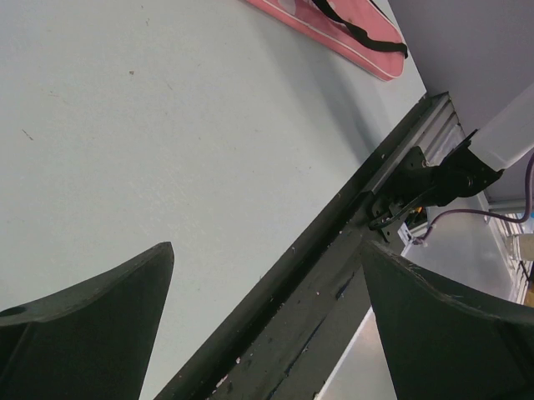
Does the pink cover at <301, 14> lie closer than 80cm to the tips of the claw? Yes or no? Yes
